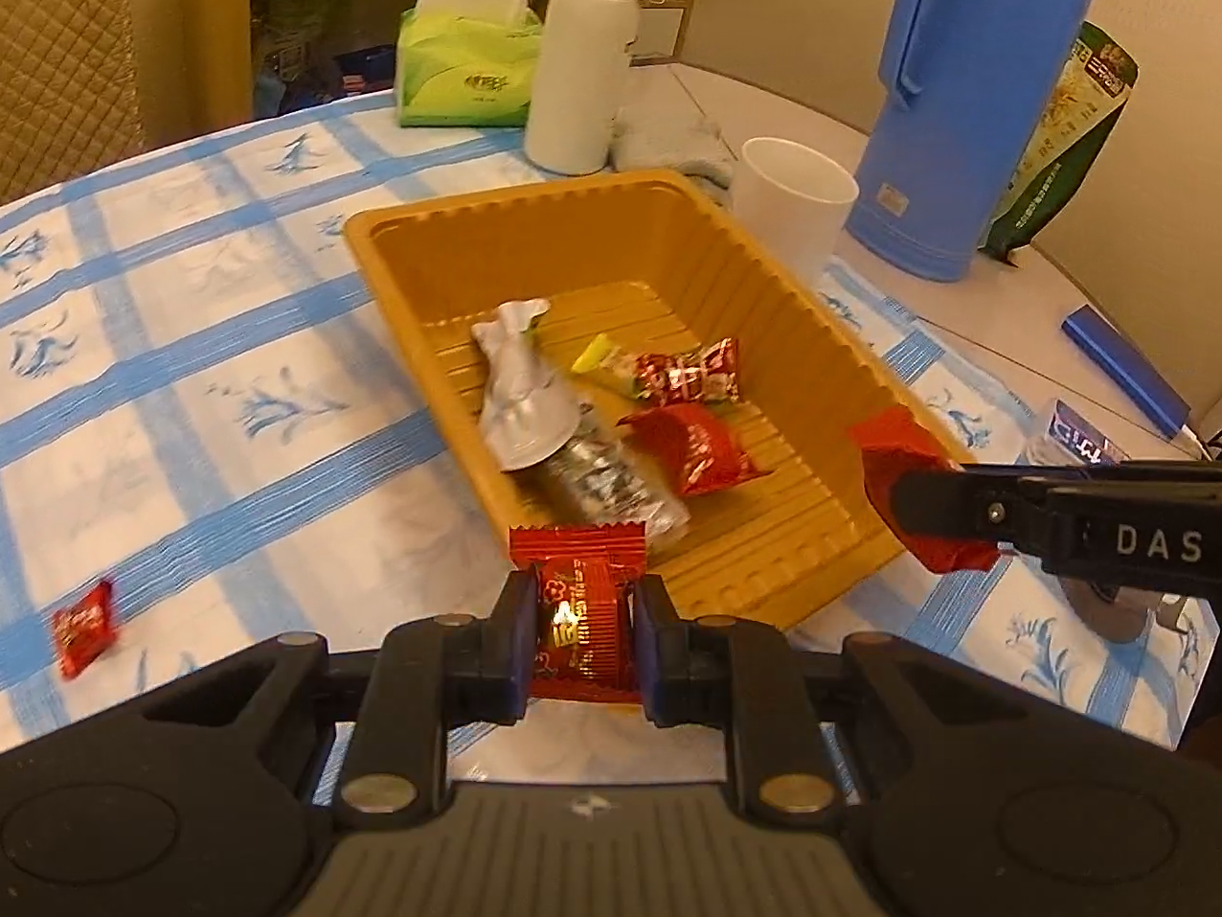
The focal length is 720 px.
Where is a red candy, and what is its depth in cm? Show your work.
Position in the image: (700, 459)
Endpoints: (665, 473), (722, 421)
Span in the image = √((722 - 665)² + (473 - 421)²) = 77 px
Actual span ≈ 3.6 cm
Distance from the camera = focal length · actual span / span in the image = 720 · 3.6 / 77 = 33.7 cm
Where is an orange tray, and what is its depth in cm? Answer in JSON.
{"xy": [631, 256], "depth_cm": 43.9}
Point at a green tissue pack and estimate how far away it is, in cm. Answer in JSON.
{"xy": [465, 74], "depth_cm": 52.4}
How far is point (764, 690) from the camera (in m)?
0.080
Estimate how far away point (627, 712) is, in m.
0.264
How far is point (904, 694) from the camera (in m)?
0.076
